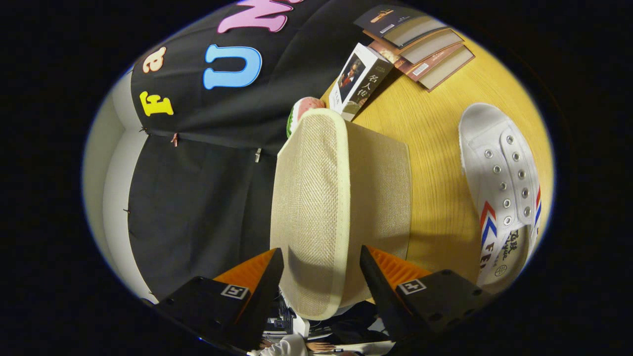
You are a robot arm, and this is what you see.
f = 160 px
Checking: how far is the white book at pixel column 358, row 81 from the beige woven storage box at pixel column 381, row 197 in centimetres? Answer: 28.1
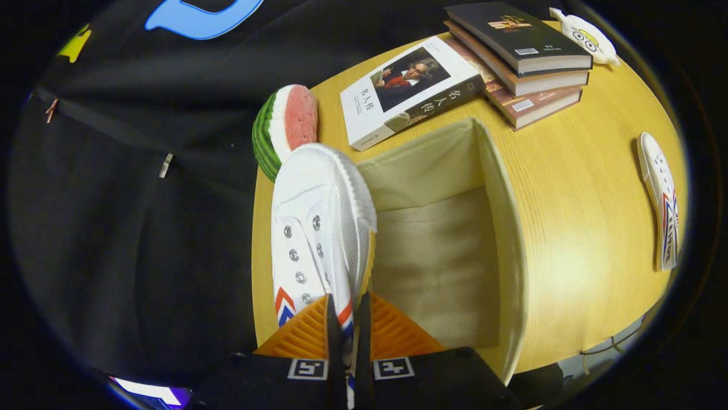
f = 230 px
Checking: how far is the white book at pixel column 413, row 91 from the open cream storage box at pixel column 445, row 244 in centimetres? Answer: 28.3
